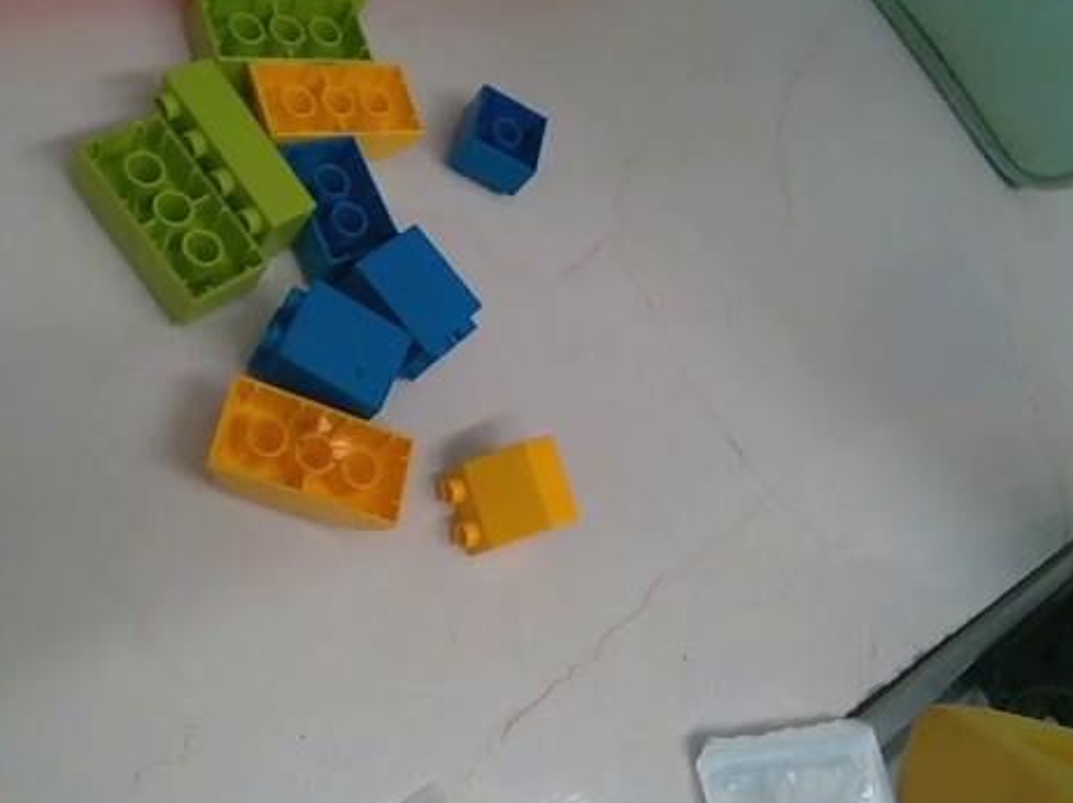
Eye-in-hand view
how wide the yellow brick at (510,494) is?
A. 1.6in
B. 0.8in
A
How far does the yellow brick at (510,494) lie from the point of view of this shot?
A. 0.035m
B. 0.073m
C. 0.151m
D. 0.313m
D
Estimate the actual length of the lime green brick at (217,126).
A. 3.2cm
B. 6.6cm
B
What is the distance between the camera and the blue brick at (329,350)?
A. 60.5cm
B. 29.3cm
B
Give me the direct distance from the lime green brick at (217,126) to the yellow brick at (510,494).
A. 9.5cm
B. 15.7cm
B
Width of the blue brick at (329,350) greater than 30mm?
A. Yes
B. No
A
